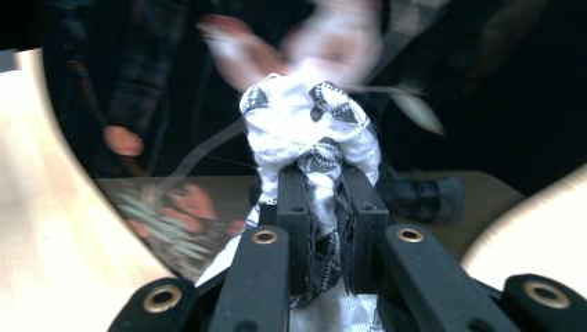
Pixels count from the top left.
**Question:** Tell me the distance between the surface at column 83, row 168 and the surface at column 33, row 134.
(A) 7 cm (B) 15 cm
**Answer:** A

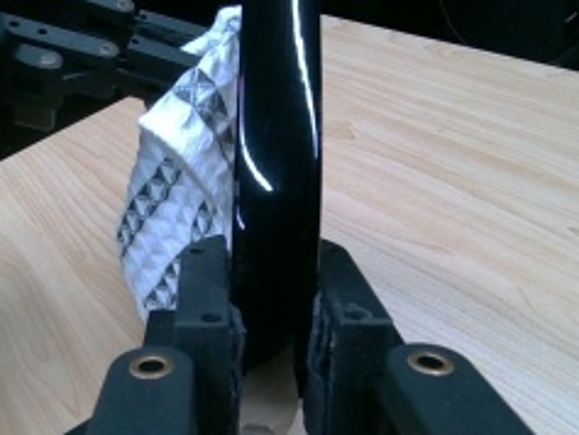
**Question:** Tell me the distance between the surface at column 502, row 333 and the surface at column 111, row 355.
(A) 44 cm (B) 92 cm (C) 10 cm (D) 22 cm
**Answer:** D

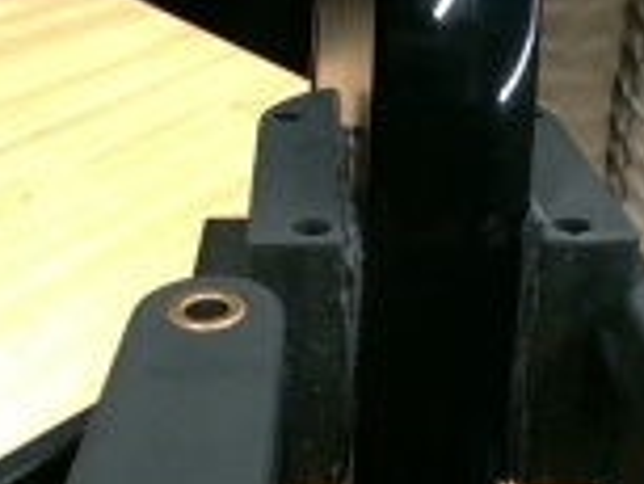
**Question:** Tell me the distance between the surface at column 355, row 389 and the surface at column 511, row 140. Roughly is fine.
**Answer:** 3 cm

